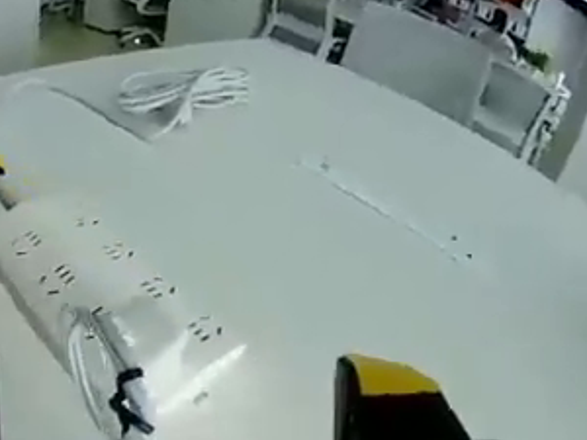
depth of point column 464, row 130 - 0.955 meters.
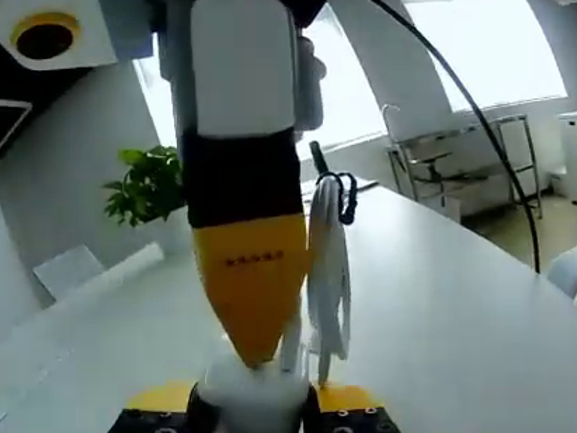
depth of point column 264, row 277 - 0.076 meters.
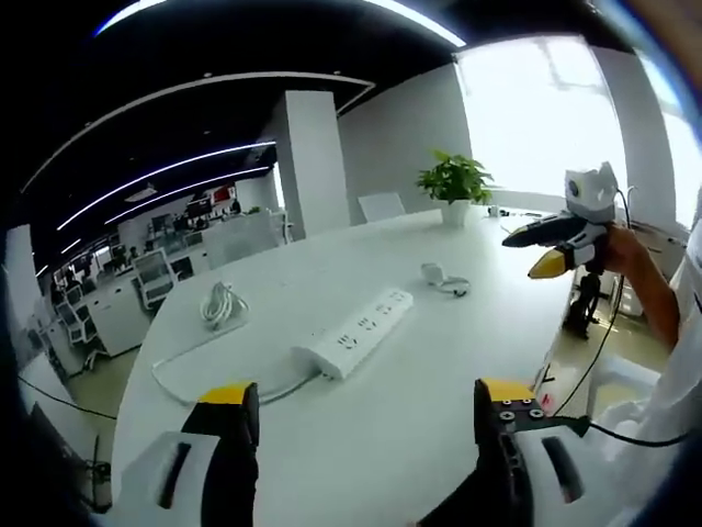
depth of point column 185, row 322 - 0.464 meters.
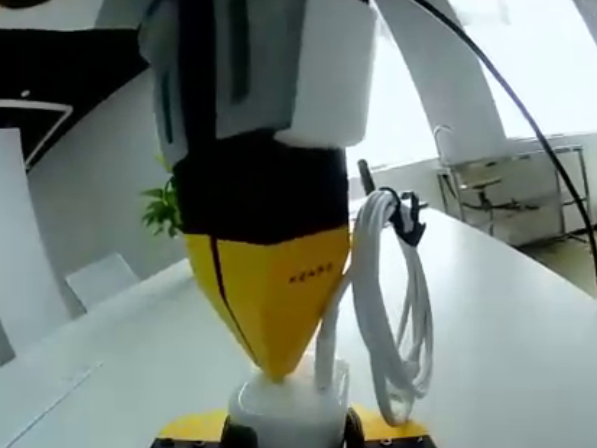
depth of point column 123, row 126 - 2.377 meters.
